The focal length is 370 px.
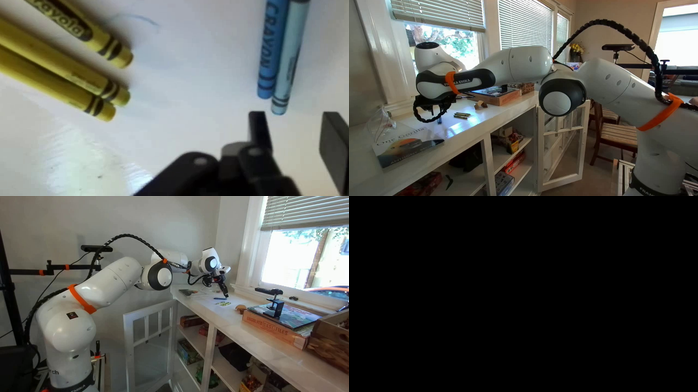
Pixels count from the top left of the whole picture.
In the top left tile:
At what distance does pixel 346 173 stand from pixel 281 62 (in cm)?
5.2

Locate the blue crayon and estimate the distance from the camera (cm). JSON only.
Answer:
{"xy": [275, 16], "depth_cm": 13.2}

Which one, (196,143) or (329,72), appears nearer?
(329,72)

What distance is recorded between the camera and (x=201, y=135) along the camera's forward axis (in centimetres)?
20.5

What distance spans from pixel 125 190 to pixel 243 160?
0.15 meters

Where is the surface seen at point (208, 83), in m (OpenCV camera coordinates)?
(0.016, -0.007, 0.173)

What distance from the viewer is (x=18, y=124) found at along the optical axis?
0.20 metres

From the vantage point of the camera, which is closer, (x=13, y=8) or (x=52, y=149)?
(x=13, y=8)

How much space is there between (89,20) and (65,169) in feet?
0.39

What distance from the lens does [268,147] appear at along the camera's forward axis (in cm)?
13.1

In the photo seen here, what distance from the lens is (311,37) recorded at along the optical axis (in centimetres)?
15.0

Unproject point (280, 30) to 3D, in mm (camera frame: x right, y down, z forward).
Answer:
(41, -26, 137)

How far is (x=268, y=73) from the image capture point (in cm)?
15.5

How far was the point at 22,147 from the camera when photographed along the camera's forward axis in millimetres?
216

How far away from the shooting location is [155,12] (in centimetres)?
14.4

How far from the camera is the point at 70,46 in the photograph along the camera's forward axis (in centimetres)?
15.8

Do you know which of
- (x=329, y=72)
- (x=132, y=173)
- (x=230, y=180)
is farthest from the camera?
(x=132, y=173)

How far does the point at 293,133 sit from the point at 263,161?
3.69 inches
